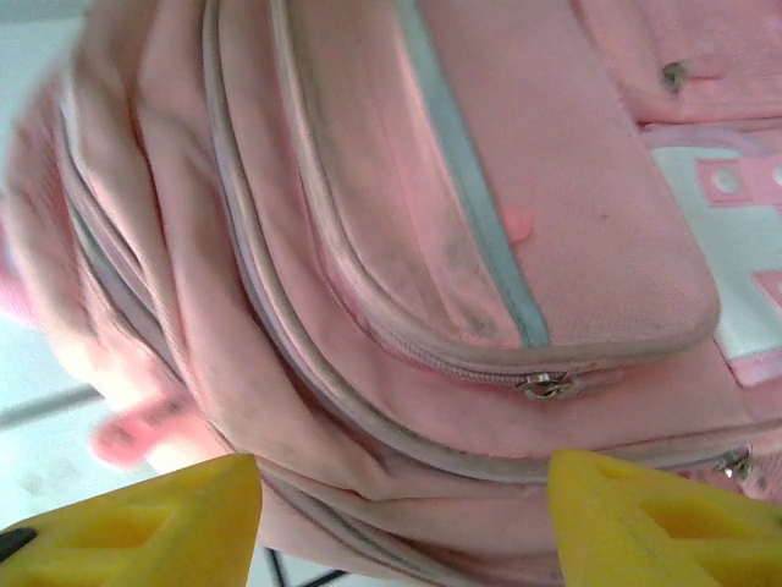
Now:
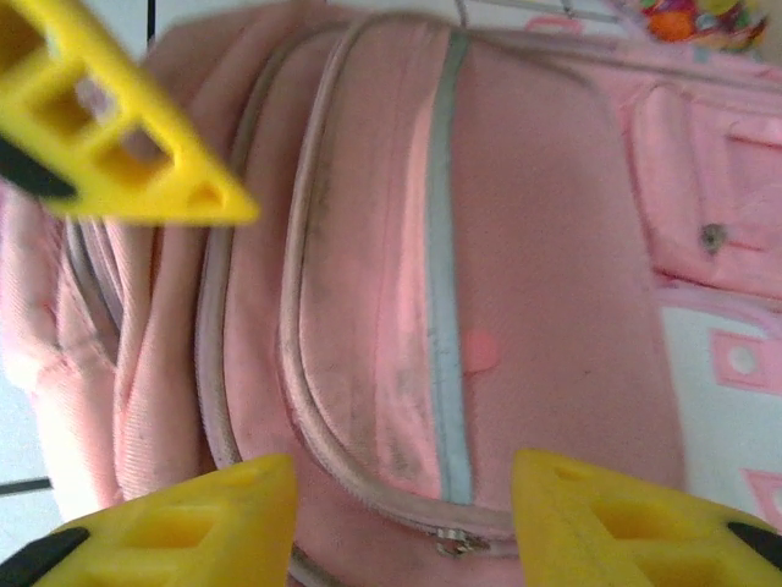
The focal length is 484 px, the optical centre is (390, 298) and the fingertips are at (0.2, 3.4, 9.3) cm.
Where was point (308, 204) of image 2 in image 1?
[307, 116]
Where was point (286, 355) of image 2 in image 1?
[340, 256]
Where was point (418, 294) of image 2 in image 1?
[441, 173]
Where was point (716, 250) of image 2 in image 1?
[679, 87]
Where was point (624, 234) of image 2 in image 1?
[598, 90]
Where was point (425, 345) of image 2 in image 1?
[463, 217]
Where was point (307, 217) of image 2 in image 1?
[311, 128]
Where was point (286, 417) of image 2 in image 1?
[351, 320]
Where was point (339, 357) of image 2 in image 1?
[389, 246]
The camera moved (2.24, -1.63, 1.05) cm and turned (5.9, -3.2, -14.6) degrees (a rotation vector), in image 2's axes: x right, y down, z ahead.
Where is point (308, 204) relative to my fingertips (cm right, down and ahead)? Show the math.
Match in image 1: (307, 116)
Lens distortion: small
Without the rotation = (307, 116) rotated by (-5.9, 3.2, 14.6) degrees = (377, 160)
Shift in x = 377 - 308 = 69 px
Pixels from centre = 377 - 390 = -13 px
Depth = (focal length × move right - pixels from centre × move ahead) / shift = (484 × 2.24 - (-13) × 1.05) / 69 = (1084.16 - (-13.65)) / 69 = 1097.81 / 69 = 15.9 cm
Right of the camera = (x - centre x) × depth / focal length = (308 - 390) × 15.9 / 484 = -2.7 cm
Down from the camera = (y - centre y) × depth / focal length = (204 - 298) × 15.9 / 484 = -3.1 cm
From the fingertips = (right, down, depth) - fingertips = (-2.7, -3.1, 15.9) - (0.2, 3.4, 9.3) = (-2.9, -6.5, 6.6) cm
Between the fingers? no
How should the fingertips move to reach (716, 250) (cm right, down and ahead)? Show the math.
Match in image 1: (679, 87)
Lens distortion: small
Without the rotation = (679, 87) rotated by (-5.9, 3.2, 14.6) degrees = (746, 219)
Shift in y = 219 - 250 = -31 px
Pixels from centre = 219 - 298 = -79 px
Depth = (focal length × move down - pixels from centre × move ahead) / shift = (484 × (-1.63) - (-79) × 1.05) / (-31) = (-788.92 - (-82.95)) / (-31) = -705.97 / (-31) = 22.8 cm
Right of the camera = (x - centre x) × depth / focal length = (716 - 390) × 22.8 / 484 = 15.4 cm
Down from the camera = (y - centre y) × depth / focal length = (250 - 298) × 22.8 / 484 = -2.3 cm
From the fingertips = (right, down, depth) - fingertips = (15.4, -2.3, 22.8) - (0.2, 3.4, 9.3) = (15.2, -5.7, 13.5) cm
Between the fingers? no
